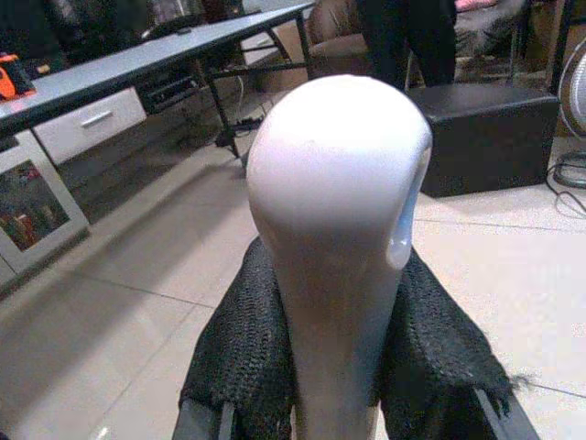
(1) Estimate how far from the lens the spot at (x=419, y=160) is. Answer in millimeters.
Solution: 64 millimeters
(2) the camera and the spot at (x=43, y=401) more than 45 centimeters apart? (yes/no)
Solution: yes
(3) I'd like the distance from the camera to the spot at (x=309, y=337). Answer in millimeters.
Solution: 61 millimeters
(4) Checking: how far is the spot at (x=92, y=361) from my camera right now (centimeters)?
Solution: 96.8 centimeters
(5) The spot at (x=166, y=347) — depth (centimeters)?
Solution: 95.5 centimeters
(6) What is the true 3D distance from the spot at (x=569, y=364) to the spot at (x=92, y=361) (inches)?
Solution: 43.0 inches
